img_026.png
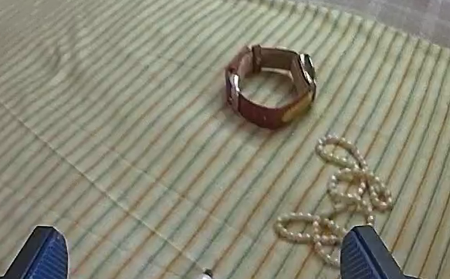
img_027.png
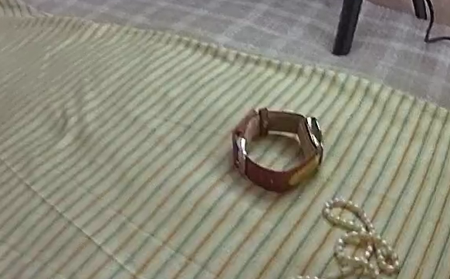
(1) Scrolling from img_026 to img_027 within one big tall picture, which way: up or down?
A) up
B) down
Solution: A)
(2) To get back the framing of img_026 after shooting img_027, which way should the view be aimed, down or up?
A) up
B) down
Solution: B)
